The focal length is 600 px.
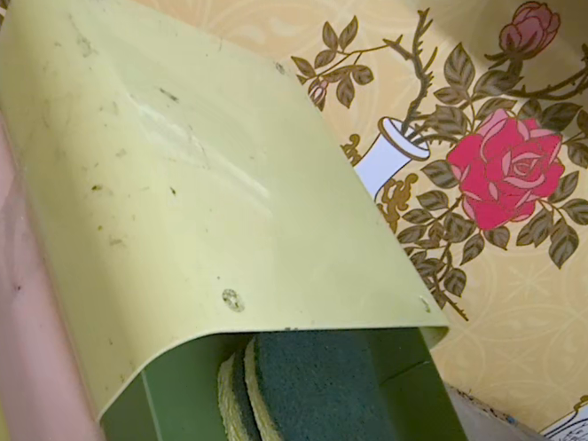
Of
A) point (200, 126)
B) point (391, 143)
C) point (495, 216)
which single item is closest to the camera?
point (200, 126)

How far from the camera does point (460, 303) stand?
0.749m

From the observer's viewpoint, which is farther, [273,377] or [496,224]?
[496,224]

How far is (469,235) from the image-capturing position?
2.276 ft

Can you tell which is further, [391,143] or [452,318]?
[452,318]

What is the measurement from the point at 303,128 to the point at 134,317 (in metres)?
0.183

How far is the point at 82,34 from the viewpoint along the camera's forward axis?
0.857 feet

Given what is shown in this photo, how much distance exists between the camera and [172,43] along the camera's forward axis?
1.023 ft

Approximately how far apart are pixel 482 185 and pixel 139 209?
1.672 feet

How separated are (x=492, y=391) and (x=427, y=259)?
0.255m

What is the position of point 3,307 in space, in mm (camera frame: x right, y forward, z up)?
(-140, 267, -38)

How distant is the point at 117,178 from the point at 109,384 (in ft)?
0.238

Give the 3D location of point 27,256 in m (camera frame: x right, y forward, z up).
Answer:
(-0.124, 0.262, -0.015)

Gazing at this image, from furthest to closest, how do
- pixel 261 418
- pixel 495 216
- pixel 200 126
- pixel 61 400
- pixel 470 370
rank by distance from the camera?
pixel 470 370
pixel 495 216
pixel 200 126
pixel 261 418
pixel 61 400

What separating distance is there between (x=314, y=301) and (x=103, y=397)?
0.299 ft

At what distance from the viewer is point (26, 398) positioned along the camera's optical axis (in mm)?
247

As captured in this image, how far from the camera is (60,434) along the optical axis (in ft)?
0.755

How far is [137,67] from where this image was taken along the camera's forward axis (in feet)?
0.888

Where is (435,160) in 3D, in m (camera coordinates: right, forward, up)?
(0.134, 0.638, 0.051)

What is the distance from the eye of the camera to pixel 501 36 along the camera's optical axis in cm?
58.2

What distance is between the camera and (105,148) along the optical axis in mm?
229

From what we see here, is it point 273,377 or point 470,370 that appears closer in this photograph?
point 273,377

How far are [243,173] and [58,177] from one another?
8.1 centimetres
